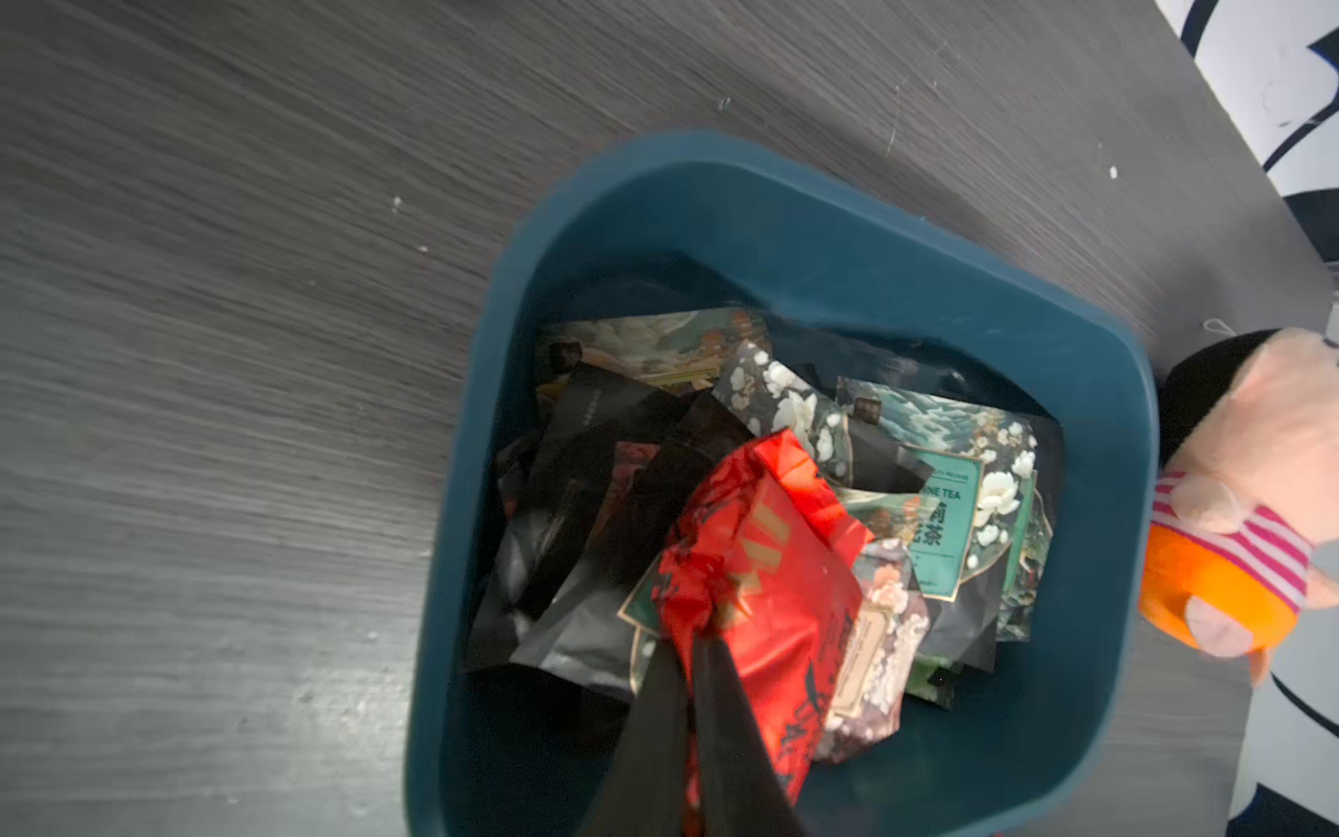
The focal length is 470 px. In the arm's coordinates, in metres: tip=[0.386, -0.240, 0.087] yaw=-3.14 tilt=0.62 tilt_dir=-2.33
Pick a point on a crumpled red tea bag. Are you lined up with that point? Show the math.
Crumpled red tea bag: at (768, 566)
Spot straight below the gripper: (650, 636)
Error right in the picture ≈ 0.014 m
Error up in the picture ≈ 0.021 m
Picture right, in the arm's axes = (cos(yaw), sin(yaw)) = (cos(-3.14), sin(-3.14)) = (-1.000, -0.002)
Picture up, in the arm's axes = (-sin(yaw), cos(yaw)) = (0.002, -1.000)
Move = error right · picture right + error up · picture up = 0.014 · (-1.000, -0.002) + 0.021 · (0.002, -1.000) = (-0.014, -0.021) m
New position = tip + move = (0.386, -0.240) + (-0.014, -0.021) = (0.372, -0.261) m
Length of the move = √((-0.014)² + (-0.021)²) = 0.025 m
Lined up (within 0.02 m)? 0.025 ≥ 0.02, so no
